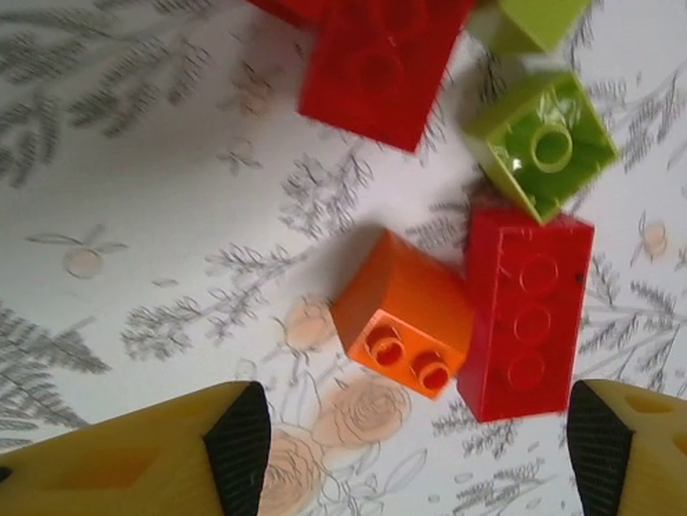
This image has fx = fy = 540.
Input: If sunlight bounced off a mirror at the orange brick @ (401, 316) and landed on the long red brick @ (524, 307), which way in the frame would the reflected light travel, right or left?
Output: Right.
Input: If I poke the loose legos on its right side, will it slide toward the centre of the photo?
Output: Yes.
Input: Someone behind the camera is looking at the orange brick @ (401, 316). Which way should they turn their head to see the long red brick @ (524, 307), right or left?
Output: Right.
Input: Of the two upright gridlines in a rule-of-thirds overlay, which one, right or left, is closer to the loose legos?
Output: Right.
